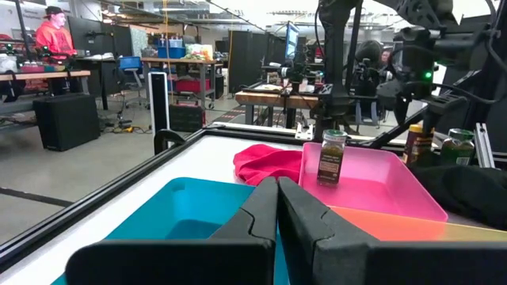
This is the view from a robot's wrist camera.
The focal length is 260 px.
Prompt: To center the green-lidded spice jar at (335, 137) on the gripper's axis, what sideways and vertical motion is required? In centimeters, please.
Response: 13.9 cm right; 9.6 cm down

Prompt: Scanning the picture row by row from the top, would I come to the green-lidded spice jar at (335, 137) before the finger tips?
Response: yes

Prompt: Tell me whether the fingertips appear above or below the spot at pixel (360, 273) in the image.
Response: above

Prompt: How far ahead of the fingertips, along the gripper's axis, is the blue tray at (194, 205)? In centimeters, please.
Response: approx. 25.4 cm

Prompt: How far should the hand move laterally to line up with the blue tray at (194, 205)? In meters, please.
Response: 0.108 m left

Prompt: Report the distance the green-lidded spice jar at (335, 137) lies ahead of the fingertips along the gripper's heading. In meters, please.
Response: approx. 0.362 m

